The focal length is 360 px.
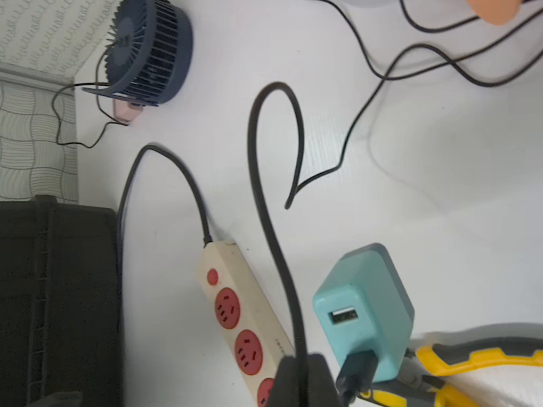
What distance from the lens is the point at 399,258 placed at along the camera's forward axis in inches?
11.03

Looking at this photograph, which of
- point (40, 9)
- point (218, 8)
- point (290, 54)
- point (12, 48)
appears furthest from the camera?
point (12, 48)

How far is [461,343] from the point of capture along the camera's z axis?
0.248 m

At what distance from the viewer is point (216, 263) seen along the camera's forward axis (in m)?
0.394

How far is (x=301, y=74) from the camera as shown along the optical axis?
35.6 cm

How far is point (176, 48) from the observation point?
0.474 m

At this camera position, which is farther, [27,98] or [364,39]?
[27,98]

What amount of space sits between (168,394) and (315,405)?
488 millimetres

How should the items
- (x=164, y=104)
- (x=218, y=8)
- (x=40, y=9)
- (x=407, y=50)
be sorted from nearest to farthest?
(x=407, y=50), (x=218, y=8), (x=164, y=104), (x=40, y=9)

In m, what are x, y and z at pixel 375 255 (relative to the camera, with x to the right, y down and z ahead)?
(0.041, 0.019, 0.139)

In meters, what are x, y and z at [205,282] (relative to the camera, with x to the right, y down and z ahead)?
(-0.070, 0.078, 0.405)

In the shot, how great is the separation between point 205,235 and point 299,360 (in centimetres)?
35.5

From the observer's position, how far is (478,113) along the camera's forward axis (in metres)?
0.240

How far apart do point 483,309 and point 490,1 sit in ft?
0.594

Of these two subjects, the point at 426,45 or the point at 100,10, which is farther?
the point at 100,10

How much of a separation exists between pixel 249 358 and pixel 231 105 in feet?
0.859

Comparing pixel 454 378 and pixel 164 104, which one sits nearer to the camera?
pixel 454 378

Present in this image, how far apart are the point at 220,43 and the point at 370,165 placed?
269 mm

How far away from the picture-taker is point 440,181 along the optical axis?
0.259 m

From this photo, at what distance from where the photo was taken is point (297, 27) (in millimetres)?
363

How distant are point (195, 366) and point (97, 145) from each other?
0.455 m

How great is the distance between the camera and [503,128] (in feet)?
0.751

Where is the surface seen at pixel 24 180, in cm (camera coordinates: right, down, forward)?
(-50.8, -4.9, 78.5)
